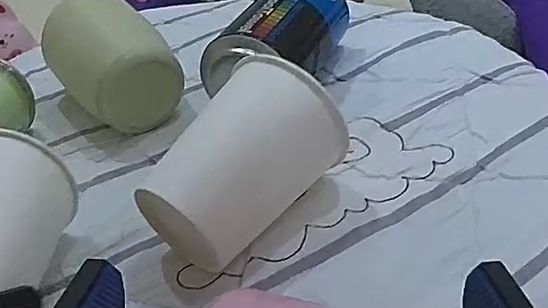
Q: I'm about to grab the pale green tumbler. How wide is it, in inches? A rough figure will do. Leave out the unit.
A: 3
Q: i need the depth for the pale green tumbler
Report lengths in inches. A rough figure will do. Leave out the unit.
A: 12
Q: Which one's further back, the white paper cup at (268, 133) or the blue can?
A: blue can
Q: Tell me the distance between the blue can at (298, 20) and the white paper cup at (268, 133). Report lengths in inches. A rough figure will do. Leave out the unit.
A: 5
